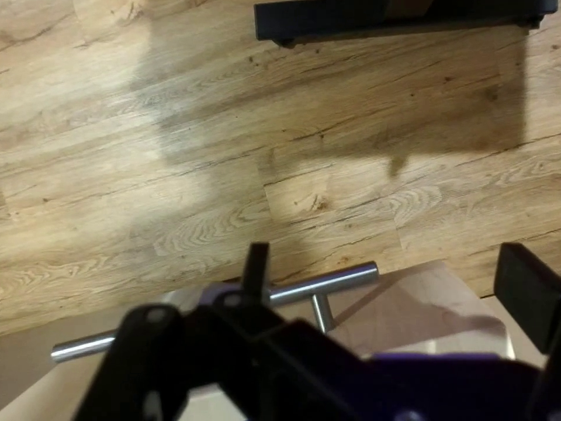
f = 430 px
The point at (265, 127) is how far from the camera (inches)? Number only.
39.4
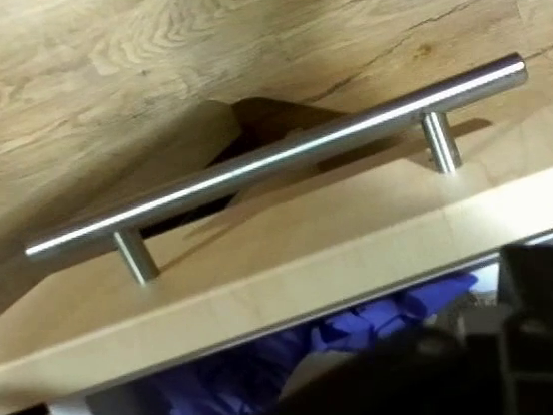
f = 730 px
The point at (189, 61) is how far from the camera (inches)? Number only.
41.7
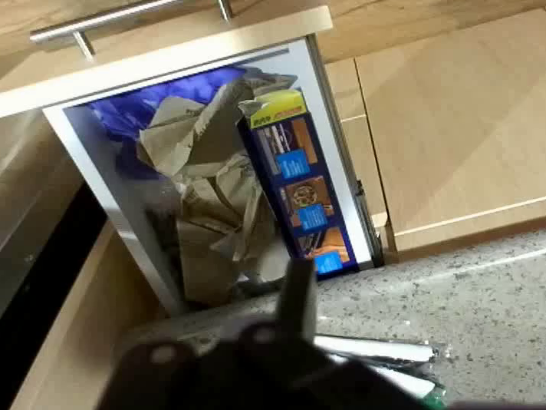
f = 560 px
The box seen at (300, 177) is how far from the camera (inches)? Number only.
23.8
